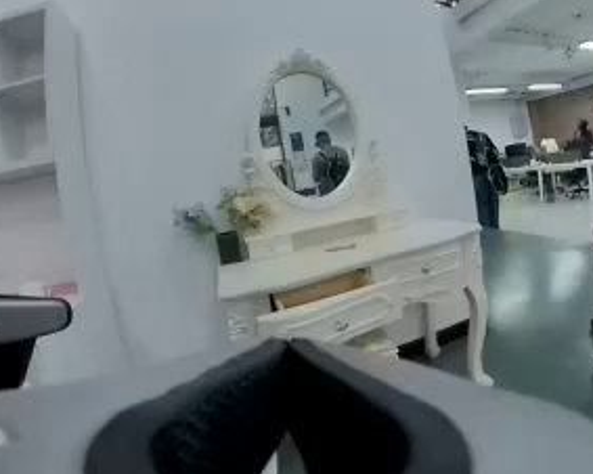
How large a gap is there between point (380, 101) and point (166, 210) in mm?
1163

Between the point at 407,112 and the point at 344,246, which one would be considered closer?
the point at 344,246

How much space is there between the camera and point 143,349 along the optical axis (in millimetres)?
1365

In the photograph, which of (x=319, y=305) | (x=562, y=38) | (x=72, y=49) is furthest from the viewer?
(x=562, y=38)

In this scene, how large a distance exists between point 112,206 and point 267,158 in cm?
72.3

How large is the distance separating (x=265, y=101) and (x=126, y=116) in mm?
631

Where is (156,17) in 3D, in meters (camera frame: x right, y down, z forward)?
(-0.661, -1.001, 1.177)

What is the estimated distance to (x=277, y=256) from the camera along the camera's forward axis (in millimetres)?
1286

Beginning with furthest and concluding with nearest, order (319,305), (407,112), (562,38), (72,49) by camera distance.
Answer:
(562,38), (407,112), (72,49), (319,305)

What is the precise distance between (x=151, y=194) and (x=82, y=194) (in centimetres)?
29.2

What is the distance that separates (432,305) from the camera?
1730 millimetres

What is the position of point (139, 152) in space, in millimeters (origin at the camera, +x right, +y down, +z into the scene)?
(-690, -356, 1260)

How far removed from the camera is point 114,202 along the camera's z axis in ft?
4.14

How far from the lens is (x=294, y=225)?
1.42 meters

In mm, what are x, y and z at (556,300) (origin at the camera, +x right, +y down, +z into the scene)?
(1786, 502, 1878)

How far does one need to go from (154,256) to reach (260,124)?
30.00 inches

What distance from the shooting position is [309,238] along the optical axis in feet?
4.45

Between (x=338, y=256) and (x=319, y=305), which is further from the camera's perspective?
(x=338, y=256)

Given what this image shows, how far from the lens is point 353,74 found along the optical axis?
1.43 m

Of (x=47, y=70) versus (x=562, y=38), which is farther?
(x=562, y=38)

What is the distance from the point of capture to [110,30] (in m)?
1.14

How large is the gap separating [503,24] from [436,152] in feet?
10.14

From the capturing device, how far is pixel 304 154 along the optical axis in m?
1.45
